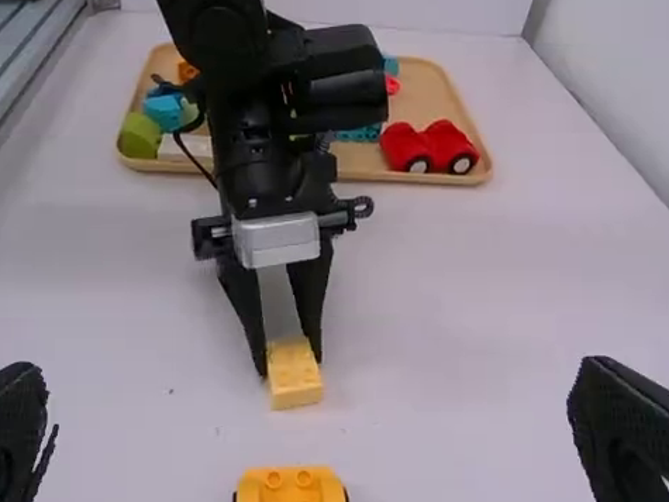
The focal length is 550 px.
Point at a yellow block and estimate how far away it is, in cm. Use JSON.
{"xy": [293, 371], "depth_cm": 34.7}
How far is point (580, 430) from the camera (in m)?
0.092
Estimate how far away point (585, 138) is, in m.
0.651
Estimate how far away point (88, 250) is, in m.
0.438
